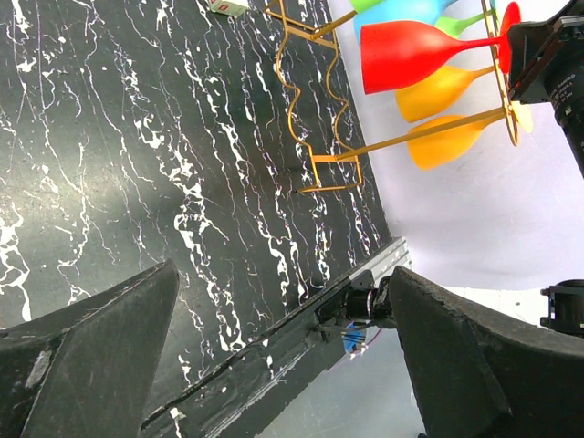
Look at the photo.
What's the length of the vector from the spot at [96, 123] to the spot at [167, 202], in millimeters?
About 123 mm.

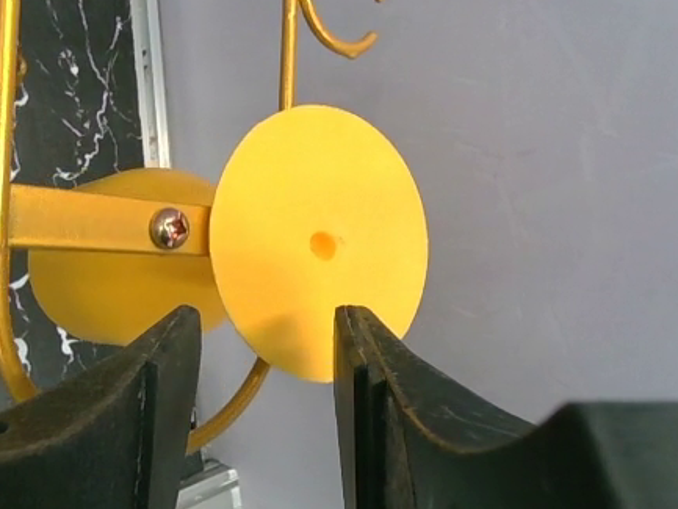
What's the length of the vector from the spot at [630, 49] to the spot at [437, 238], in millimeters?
About 137 mm.

